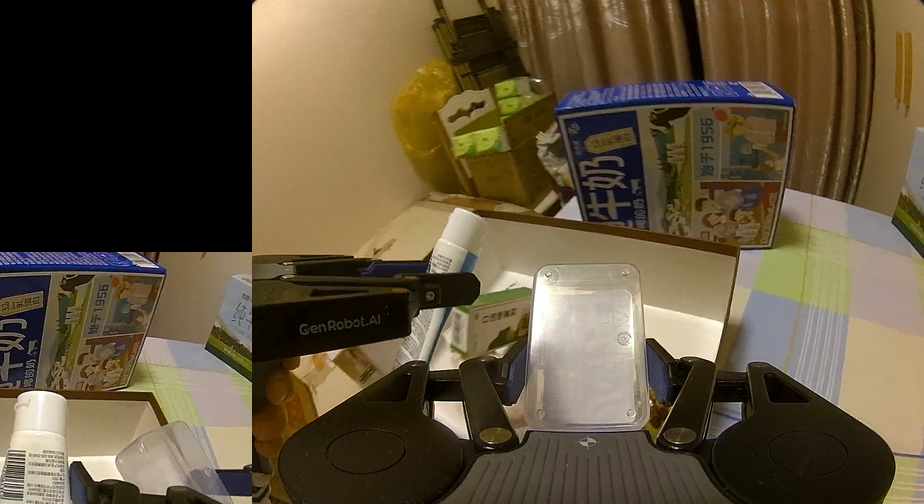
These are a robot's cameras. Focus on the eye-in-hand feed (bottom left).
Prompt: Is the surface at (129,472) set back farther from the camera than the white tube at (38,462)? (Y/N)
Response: Y

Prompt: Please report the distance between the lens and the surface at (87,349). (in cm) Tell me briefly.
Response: The camera is separated from the surface at (87,349) by 44.7 cm.

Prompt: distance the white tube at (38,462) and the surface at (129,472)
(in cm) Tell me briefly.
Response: As the crow flies, the white tube at (38,462) to the surface at (129,472) is 7.1 cm.

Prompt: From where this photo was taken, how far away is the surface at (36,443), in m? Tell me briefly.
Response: Along the camera's viewing axis, the surface at (36,443) is 0.138 m out.

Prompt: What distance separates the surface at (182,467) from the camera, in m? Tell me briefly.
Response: The surface at (182,467) lies at roughly 0.187 m from the camera.

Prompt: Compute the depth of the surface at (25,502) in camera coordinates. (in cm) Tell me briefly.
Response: The camera sees the surface at (25,502) at a depth of 12.3 cm.

